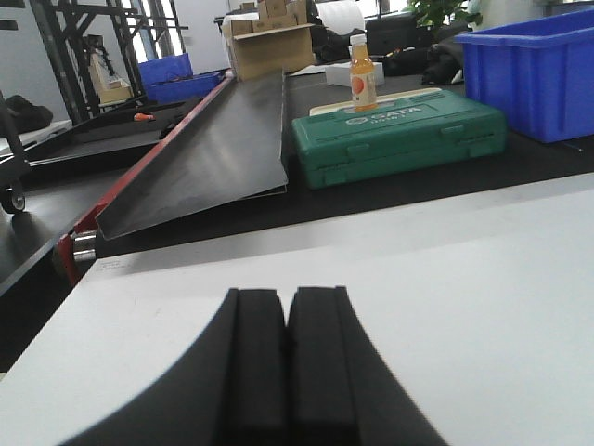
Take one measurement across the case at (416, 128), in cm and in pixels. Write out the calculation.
Actual span ≈ 33.8 cm
Endpoints: (298, 151), (501, 113)
Span in pixels = √((501 − 298)² + (151 − 113)²) = 207 px
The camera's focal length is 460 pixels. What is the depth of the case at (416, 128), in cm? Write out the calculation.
Distance from the camera = focal length × actual span ÷ span in pixels = 460 × 33.8 ÷ 207 = 75.1 cm
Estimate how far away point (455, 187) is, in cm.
75.8
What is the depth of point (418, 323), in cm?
47.4
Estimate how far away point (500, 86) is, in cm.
87.9
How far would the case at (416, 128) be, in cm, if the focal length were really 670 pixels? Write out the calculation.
Distance from the camera = focal length × actual span ÷ span in pixels = 670 × 33.8 ÷ 207 = 109.4 cm
